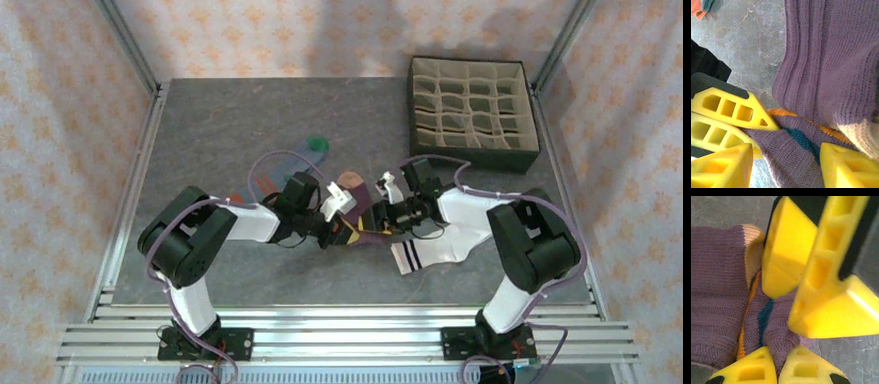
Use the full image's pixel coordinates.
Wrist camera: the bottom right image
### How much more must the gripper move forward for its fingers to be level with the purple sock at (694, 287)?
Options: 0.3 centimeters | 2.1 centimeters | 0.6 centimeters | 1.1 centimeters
2.1 centimeters

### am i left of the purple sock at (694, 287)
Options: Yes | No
No

